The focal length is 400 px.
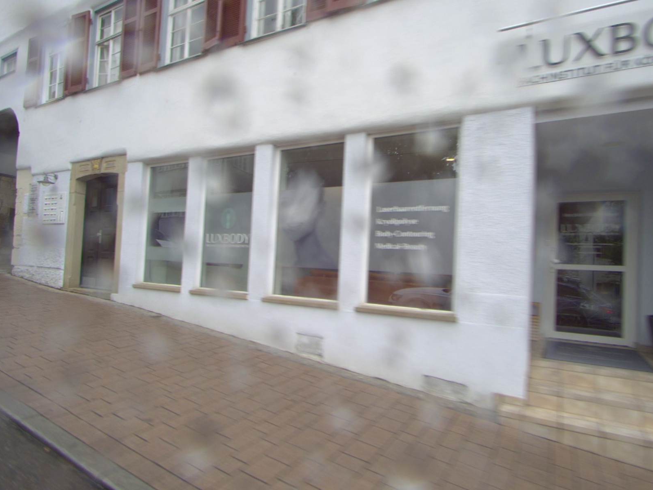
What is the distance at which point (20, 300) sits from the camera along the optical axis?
667 centimetres

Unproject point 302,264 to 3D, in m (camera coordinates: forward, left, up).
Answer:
(5.39, 0.32, -0.26)

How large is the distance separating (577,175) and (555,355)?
2.50 m

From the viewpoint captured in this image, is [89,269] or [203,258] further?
[89,269]

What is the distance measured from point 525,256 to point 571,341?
2528 millimetres

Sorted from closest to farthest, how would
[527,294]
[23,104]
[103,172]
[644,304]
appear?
[527,294]
[644,304]
[103,172]
[23,104]

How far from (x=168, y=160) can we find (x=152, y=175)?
592mm

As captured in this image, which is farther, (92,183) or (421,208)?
(92,183)

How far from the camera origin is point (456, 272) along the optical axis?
433 cm

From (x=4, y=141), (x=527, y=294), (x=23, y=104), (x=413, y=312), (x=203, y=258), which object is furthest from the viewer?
(x=4, y=141)

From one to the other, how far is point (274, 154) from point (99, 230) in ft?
14.8

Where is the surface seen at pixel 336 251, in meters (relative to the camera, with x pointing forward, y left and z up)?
(5.06, -0.12, -0.08)

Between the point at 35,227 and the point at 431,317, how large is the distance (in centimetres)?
870

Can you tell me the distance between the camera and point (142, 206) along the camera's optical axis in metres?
7.07

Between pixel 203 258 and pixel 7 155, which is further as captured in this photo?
pixel 7 155

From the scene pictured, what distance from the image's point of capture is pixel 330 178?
797 cm

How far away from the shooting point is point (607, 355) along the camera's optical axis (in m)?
4.70

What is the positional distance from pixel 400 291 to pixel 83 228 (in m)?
6.67

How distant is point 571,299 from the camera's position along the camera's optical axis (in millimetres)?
9491

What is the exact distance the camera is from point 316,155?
657 centimetres

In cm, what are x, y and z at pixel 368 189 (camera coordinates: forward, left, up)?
(498, -52, 65)

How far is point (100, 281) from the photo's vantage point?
25.4 feet

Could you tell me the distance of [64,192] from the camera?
8.26 m
